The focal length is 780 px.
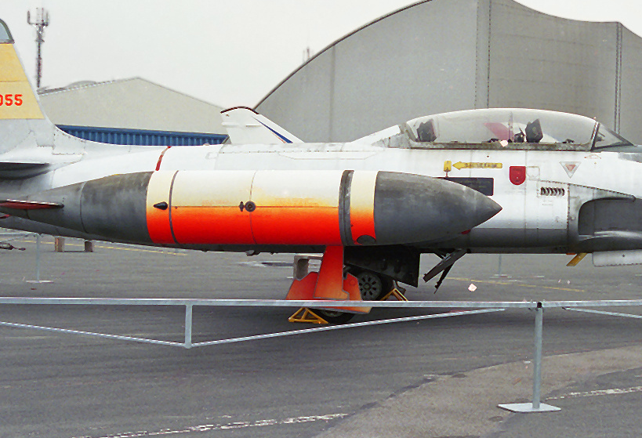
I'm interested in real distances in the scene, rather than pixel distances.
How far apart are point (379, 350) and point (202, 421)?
321 centimetres

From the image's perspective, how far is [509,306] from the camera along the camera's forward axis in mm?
6147

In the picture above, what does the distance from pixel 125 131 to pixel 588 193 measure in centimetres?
4841

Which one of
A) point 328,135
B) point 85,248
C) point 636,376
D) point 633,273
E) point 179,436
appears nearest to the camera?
point 179,436

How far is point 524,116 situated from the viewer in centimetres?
1057

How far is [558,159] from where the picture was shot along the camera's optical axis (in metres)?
10.2

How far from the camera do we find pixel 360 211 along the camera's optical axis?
845 cm

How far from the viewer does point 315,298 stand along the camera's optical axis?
388 inches

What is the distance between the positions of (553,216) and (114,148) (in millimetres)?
6679

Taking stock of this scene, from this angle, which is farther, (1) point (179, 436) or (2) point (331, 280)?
(2) point (331, 280)

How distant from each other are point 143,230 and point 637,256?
631cm

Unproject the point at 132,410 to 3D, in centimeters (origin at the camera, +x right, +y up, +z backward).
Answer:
(-145, -148, -613)

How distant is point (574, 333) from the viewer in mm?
9684

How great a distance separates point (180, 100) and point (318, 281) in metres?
53.8

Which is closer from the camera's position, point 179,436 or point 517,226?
point 179,436

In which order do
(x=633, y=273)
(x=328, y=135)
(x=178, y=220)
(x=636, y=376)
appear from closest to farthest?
1. (x=636, y=376)
2. (x=178, y=220)
3. (x=633, y=273)
4. (x=328, y=135)

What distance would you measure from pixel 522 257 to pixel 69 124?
3985 centimetres

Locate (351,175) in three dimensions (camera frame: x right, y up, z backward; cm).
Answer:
(34, 49, -869)

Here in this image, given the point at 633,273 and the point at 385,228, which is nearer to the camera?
the point at 385,228

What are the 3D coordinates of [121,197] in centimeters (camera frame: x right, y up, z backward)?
(-228, 25, -914)

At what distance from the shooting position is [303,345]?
29.2 ft

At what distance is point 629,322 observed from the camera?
10.6 meters

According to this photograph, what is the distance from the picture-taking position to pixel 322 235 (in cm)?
869
